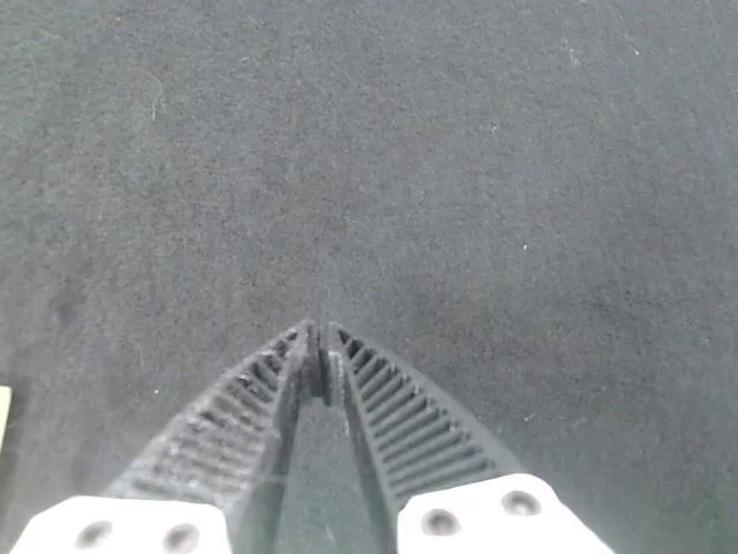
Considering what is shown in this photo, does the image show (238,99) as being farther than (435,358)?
Yes

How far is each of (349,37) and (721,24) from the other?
16.1 centimetres

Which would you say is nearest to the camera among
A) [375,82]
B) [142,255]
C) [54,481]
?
[54,481]

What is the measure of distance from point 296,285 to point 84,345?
0.230 ft

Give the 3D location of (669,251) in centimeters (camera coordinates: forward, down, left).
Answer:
(19.2, -0.7, -11.2)

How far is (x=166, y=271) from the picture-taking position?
0.178m

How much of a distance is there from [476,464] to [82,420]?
0.431 ft

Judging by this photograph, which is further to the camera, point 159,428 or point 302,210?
point 302,210

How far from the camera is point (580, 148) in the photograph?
0.202 metres

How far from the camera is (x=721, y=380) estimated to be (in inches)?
7.09

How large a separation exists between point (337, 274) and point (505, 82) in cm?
10.3

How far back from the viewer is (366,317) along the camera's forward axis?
17.8 cm

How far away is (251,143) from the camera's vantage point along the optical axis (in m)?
0.193

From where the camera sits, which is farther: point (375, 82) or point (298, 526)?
point (375, 82)

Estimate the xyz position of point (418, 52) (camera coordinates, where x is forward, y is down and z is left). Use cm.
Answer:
(20.9, -8.6, -2.2)

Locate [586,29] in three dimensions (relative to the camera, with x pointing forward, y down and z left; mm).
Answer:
(218, -99, -93)

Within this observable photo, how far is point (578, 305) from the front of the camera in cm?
18.4

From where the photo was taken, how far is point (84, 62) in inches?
7.76

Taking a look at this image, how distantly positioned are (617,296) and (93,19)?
0.221 meters

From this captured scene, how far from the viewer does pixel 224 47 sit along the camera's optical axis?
20.3 cm

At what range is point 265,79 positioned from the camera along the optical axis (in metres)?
0.200

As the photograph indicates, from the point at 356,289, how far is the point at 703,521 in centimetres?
13.4

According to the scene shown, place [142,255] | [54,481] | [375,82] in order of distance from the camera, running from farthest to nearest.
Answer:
[375,82]
[142,255]
[54,481]
